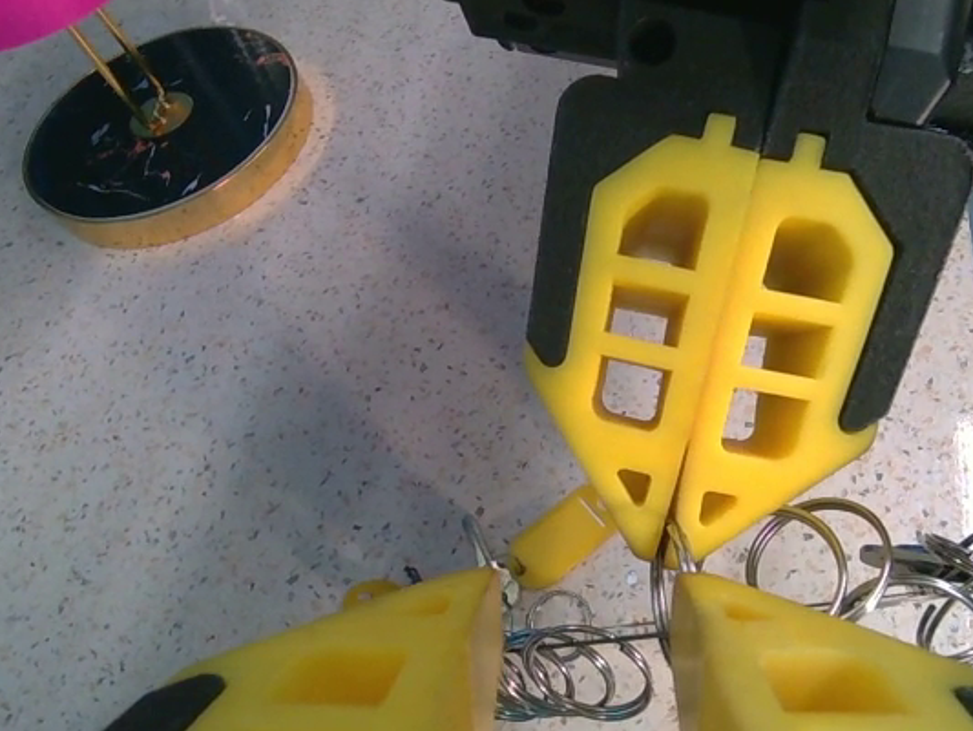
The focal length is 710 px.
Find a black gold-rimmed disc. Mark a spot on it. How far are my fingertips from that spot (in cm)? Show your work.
Where the fingertips would meet: pixel (586, 611), depth ≈ 9.3 cm
Black gold-rimmed disc: pixel (121, 187), depth ≈ 36.1 cm
Ahead = object depth - fingertip depth = 36.1 - 9.3 = 26.8 cm
Right of the fingertips ≈ -23.5 cm
Down from the fingertips ≈ -11.7 cm
Total distance = sqrt(ahead^2 + right^2 + down^2) = sqrt(26.8^2 + (-23.5)^2 + (-11.7)^2) = 37.5 cm
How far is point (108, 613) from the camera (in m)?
0.268
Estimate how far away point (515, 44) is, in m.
0.121
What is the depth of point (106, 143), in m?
0.380
